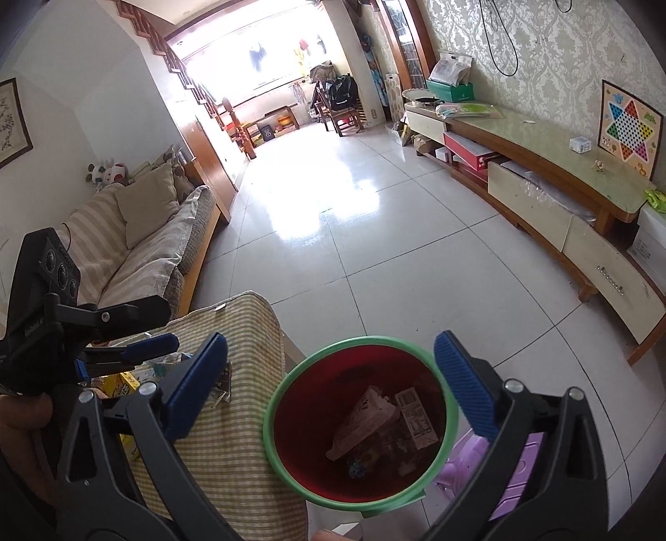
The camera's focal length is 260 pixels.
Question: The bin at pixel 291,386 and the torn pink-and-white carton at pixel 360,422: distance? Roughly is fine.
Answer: Approx. 13 cm

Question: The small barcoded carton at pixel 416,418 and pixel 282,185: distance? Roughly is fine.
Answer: Approx. 206 cm

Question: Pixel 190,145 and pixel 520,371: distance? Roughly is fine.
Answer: Approx. 233 cm

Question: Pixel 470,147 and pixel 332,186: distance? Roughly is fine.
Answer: Approx. 101 cm

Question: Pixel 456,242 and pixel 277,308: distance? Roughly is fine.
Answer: Approx. 81 cm

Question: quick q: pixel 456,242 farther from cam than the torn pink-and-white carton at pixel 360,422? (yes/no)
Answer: Yes

